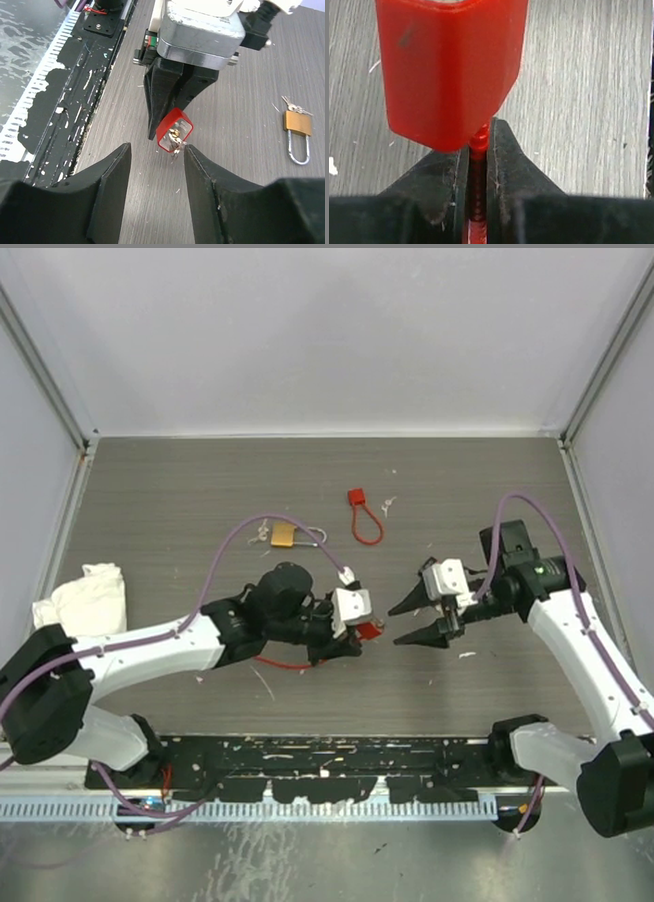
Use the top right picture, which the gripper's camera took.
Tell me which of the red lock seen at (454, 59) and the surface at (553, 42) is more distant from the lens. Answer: the surface at (553, 42)
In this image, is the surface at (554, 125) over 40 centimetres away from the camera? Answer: no
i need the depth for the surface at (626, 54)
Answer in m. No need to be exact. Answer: about 0.28 metres
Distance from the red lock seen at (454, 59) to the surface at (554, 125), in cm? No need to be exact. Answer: about 21 centimetres
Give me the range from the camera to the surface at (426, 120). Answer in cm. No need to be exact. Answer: about 8 centimetres
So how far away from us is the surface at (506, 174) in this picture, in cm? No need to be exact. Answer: about 9 centimetres
